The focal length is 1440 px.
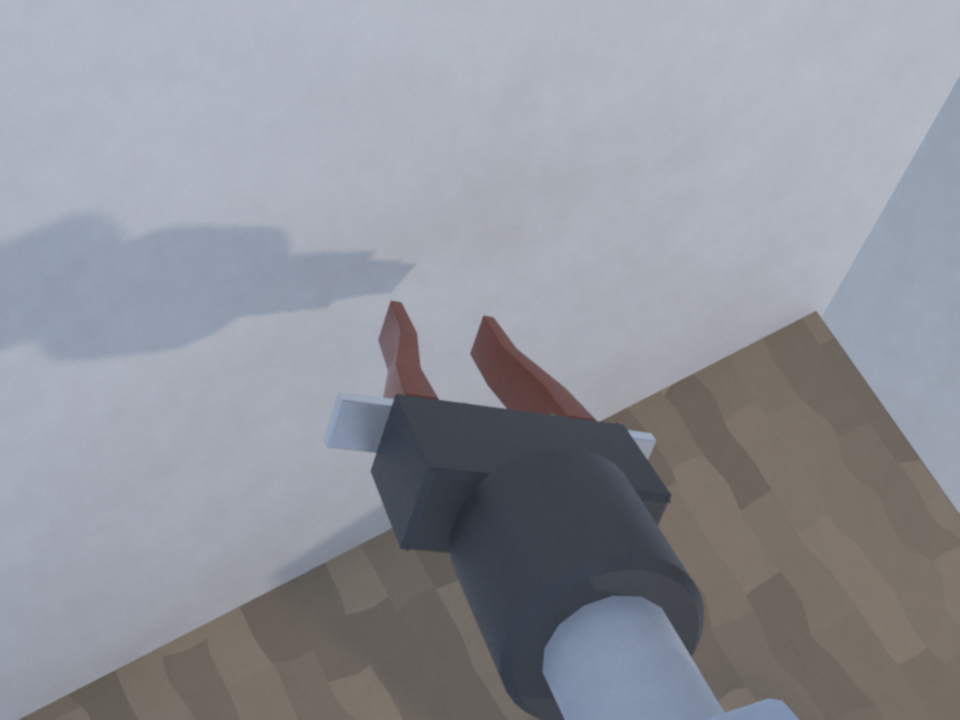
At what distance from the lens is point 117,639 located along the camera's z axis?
83.1 centimetres

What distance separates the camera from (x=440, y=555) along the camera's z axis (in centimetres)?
91.3

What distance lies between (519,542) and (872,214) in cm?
52.3

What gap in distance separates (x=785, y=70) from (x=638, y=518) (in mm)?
281

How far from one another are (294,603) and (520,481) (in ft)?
1.60

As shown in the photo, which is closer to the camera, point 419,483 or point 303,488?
point 419,483

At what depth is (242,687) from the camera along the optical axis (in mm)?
876

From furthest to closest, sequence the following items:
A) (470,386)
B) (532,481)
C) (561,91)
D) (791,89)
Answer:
(470,386)
(791,89)
(561,91)
(532,481)

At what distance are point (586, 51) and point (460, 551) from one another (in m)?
0.20

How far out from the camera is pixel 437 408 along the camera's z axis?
0.49 m

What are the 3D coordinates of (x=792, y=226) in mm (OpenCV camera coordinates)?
(177, -76, 816)

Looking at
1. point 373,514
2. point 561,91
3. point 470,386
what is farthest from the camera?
point 373,514

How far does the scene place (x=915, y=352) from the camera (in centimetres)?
170.8

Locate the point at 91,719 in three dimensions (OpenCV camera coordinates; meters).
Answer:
(-0.234, 0.217, 0.866)

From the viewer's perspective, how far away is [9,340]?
1.634 feet

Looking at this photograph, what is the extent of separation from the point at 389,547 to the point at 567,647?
520 mm

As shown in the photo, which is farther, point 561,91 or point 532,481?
point 561,91

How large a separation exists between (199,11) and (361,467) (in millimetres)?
421

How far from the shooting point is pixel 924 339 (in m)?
1.72

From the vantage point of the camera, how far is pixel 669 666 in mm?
387

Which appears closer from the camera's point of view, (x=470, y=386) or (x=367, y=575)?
(x=470, y=386)

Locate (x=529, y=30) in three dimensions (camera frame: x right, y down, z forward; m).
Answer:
(0.017, -0.114, 0.498)

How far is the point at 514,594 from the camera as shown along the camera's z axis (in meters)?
0.41
